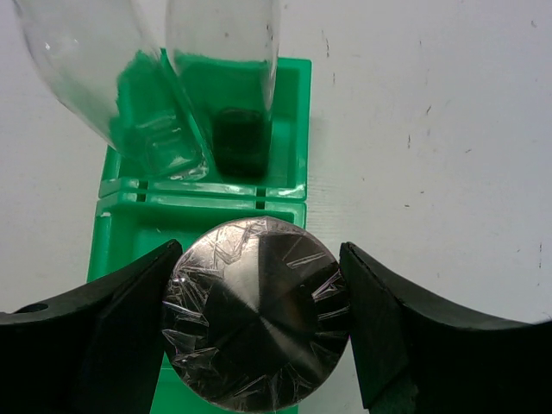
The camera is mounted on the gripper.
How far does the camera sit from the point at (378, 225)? Estimated at 33.7 centimeters.
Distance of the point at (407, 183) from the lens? 34.6 centimeters, roughly.
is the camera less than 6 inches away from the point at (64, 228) No
